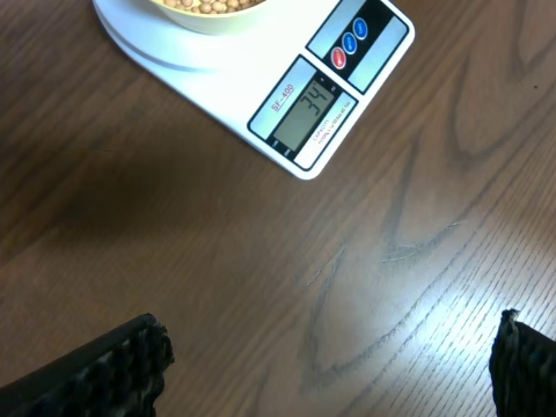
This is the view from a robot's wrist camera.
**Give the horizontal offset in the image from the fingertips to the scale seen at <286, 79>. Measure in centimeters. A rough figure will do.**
3 centimeters to the left

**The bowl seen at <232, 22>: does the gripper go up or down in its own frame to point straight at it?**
up

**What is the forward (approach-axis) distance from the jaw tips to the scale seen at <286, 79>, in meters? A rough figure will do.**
0.21 meters

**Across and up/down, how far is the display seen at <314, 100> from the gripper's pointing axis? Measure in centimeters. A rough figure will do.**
1 centimeter to the left and 2 centimeters up

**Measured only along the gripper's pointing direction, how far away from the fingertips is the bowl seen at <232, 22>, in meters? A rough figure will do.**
0.18 meters

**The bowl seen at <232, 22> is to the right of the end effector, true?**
no

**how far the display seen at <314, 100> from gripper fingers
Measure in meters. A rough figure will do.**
0.21 meters

